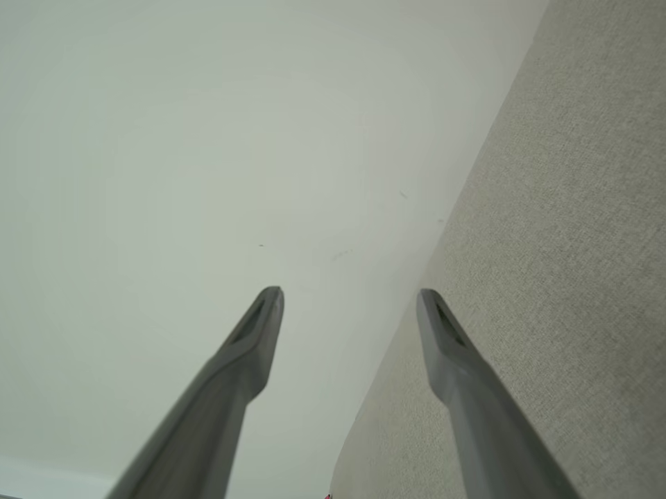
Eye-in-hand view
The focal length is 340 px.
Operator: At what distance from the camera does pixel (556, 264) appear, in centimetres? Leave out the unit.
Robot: 18.5
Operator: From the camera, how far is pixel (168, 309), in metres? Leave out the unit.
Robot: 0.764
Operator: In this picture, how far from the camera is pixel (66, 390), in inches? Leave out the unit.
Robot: 35.0
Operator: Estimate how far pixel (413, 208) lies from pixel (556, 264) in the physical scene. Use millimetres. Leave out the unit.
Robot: 467
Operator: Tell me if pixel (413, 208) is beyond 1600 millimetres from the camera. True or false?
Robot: false
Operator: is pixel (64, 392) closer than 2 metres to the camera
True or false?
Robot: true
